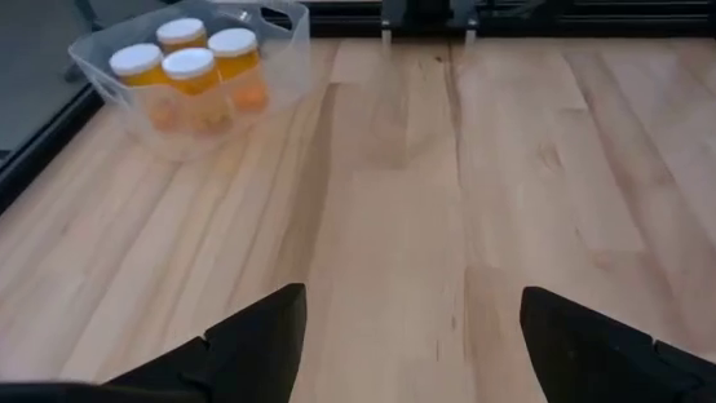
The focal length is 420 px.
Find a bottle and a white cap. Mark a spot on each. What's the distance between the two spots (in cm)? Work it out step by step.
Bottle: pixel (233, 44), depth ≈ 39.7 cm
White cap: pixel (136, 58), depth ≈ 38.4 cm
Difference across the image ≈ 8.8 cm
Depth difference = 39.7 − 38.4 = 1.3 cm
Straight-line distance = √(difference across the image² + depth difference²) = √(8.8² + 1.3²) = 8.9 cm
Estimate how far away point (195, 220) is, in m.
0.343
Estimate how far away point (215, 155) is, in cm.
39.8
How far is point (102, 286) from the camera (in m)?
0.302
